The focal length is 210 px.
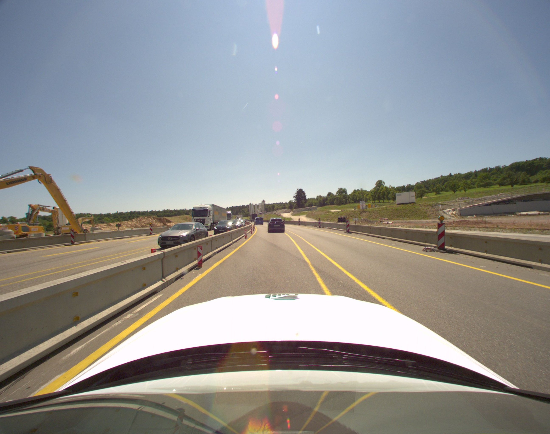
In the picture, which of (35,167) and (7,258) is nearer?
(7,258)

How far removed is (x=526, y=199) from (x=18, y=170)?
78.0 m

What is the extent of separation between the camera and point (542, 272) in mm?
5227

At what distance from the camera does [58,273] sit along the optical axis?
6523 millimetres

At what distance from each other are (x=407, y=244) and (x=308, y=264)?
7295 millimetres

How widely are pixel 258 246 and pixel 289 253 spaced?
2863 mm

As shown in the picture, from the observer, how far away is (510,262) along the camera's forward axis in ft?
20.8

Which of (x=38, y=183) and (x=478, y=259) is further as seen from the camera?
(x=38, y=183)

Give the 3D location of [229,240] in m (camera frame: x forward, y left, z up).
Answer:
(12.06, 2.88, -1.42)

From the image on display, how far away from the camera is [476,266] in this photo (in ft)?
19.6

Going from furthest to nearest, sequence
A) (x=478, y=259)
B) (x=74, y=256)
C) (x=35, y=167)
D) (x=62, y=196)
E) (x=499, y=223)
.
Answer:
(x=499, y=223) → (x=62, y=196) → (x=35, y=167) → (x=74, y=256) → (x=478, y=259)

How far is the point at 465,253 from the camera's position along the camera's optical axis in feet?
25.9

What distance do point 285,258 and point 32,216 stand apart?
44.9 m

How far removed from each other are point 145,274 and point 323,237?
12.6 m

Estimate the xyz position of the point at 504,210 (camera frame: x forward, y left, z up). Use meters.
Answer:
(42.98, -47.07, 1.09)

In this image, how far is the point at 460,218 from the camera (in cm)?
4072

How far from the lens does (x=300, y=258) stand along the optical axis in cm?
770

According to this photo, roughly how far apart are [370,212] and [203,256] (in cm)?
5809

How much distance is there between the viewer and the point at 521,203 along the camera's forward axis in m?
42.3

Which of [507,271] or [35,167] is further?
[35,167]

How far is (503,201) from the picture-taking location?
4332 cm

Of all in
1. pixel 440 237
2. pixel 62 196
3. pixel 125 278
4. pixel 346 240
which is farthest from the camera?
pixel 62 196

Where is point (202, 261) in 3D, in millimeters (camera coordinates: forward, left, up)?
(6632, 2445, -1466)
